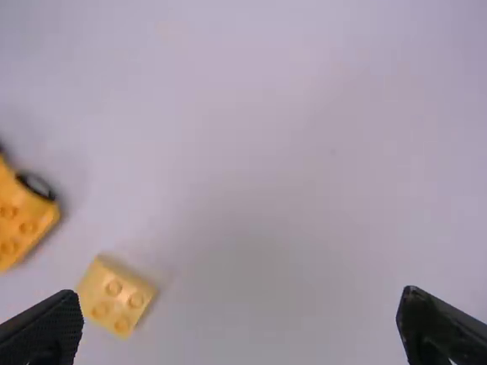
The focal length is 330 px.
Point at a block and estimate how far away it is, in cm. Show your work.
Position in the image: (116, 295)
Edges: (82, 278), (144, 315)
Span in pixels = sqrt((144 - 82)^2 + (315 - 278)^2) = 72 px
Physical span ≈ 4.5 cm
Depth = focal length * physical span / span in pixels = 330 * 4.5 / 72 = 20.6 cm
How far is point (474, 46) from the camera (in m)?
0.26
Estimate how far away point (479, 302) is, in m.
0.25
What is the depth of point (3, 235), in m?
0.20
